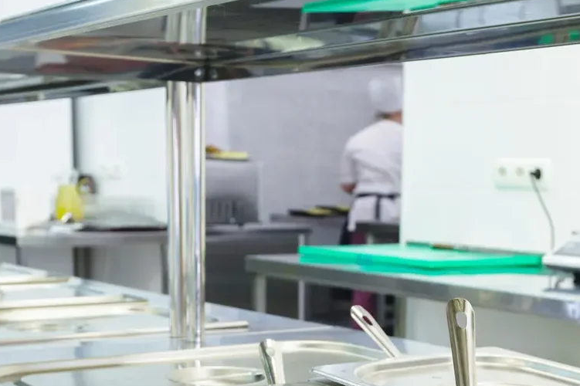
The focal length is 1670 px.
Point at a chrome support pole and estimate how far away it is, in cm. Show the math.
Pixel: (186, 188)
Endpoints: (186, 11), (188, 342)
Size in pixels = sqrt((188 - 186)^2 + (342 - 11)^2) = 331 px
Physical size: about 45.2 cm
Distance from the camera = focal length * physical size / size in pixels = 1670 * 45.2 / 331 = 228.0 cm
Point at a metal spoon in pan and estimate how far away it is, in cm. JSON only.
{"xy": [462, 350], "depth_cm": 157.5}
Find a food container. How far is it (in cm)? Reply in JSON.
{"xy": [147, 371], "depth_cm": 205.3}
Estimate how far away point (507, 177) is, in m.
3.781
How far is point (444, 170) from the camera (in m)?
3.997
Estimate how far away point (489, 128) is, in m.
3.835
